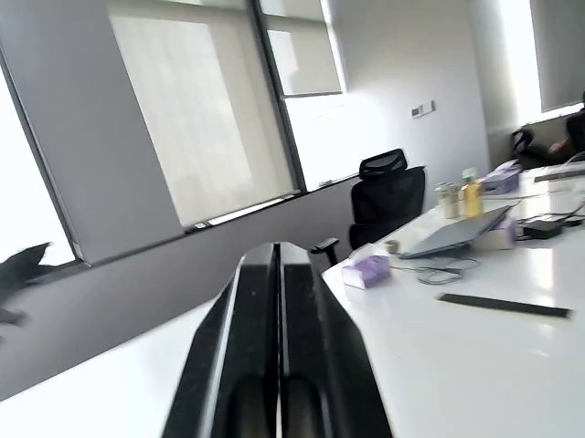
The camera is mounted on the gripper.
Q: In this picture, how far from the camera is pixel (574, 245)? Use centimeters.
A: approx. 68.5 cm
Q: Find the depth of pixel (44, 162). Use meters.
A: approx. 1.175 m
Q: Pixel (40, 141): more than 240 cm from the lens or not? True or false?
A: false
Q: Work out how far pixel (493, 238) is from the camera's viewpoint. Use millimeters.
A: approx. 790 mm
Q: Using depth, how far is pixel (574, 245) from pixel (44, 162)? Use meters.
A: approx. 1.843 m
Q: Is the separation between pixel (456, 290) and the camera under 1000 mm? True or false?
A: true
